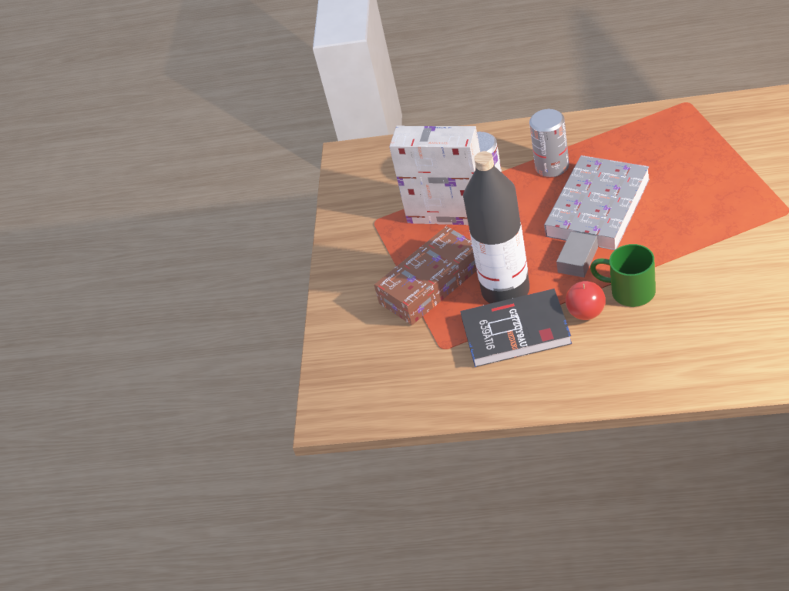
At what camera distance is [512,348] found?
2.082m

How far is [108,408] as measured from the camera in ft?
11.024

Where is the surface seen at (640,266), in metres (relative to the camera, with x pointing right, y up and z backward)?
(0.430, 0.050, -2.150)

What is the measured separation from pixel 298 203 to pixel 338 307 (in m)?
1.586

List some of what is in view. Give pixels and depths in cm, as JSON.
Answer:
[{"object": "can", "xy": [549, 142], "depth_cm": 232.1}]

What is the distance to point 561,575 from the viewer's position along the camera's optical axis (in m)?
2.767

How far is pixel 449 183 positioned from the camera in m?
2.269

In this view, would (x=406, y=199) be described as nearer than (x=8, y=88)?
Yes

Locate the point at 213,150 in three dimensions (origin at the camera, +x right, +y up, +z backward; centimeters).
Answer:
(-59.8, 47.9, -406.0)

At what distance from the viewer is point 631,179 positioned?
2.297m

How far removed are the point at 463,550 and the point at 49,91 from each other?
8.299ft

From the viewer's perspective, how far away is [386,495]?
9.838ft

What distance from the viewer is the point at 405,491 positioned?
2.998 metres

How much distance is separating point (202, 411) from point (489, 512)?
854 millimetres

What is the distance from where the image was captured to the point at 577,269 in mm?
2184

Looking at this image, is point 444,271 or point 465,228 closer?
point 444,271

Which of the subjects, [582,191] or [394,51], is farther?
[394,51]

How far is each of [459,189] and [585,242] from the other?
0.253 m
